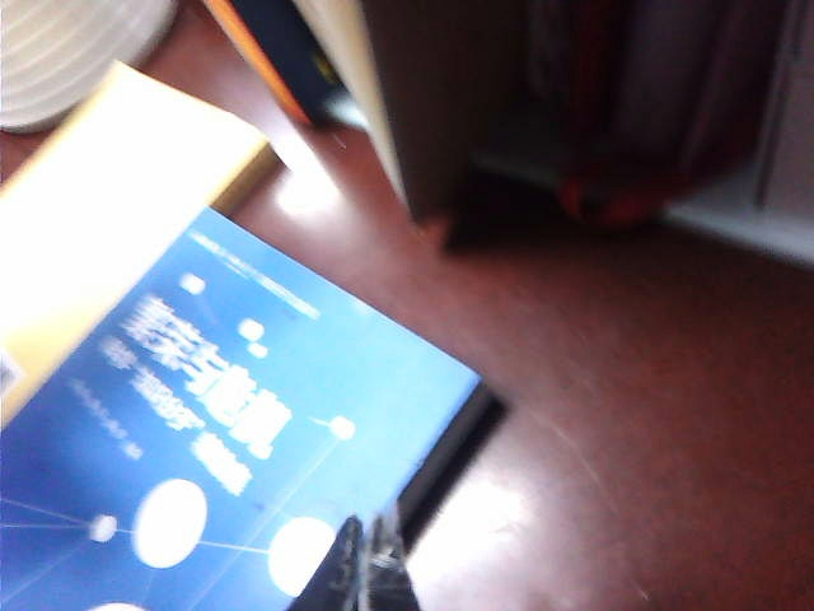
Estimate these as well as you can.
Input: Is the blue book at <244, 407> within 38 millimetres of the gripper's line of approach? (yes/no)
Output: No.
Input: How far does the camera sit from the blue book at <244, 407>?
Output: Depth: 209 millimetres.
